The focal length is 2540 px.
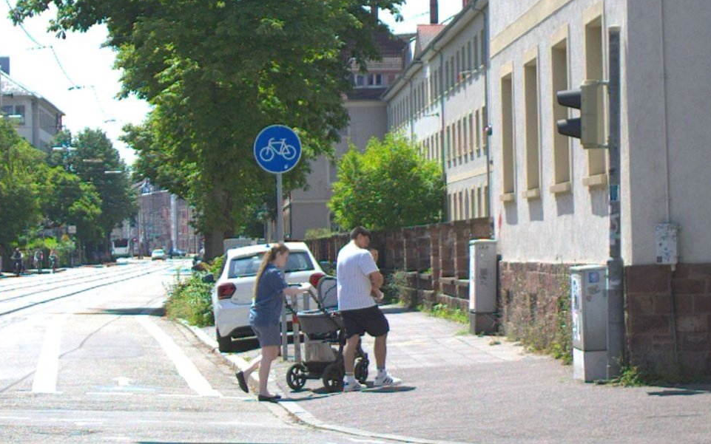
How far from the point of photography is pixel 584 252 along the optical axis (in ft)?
93.4

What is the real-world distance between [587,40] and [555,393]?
5783 mm

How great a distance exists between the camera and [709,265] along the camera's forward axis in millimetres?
23230

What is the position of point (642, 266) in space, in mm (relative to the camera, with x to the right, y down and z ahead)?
(2646, 407, 23589)

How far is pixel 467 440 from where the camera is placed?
20.4 meters

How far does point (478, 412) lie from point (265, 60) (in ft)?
96.3

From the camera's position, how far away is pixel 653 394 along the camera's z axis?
73.6ft

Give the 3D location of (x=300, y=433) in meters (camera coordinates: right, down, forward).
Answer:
(-0.46, 1.75, 21.11)

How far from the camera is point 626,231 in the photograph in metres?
25.2

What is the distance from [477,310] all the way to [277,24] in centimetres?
1219

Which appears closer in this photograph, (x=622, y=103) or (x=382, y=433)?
(x=382, y=433)

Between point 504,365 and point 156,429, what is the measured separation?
7421mm

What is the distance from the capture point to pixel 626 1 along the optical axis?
972 inches

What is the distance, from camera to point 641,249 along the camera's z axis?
23640mm

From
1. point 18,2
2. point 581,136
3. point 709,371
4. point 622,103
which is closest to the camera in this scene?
point 709,371

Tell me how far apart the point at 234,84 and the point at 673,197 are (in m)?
30.0

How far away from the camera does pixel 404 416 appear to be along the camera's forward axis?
22815mm

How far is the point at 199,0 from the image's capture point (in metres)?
52.1

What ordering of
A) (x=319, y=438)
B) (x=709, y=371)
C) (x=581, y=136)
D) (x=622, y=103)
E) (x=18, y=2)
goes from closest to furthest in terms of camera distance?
(x=319, y=438), (x=709, y=371), (x=622, y=103), (x=581, y=136), (x=18, y=2)

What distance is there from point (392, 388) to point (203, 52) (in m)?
26.4

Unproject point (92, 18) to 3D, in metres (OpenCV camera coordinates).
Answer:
(-6.87, -5.30, 66.11)

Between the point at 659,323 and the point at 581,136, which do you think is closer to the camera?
the point at 659,323

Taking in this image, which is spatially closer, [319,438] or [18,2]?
[319,438]
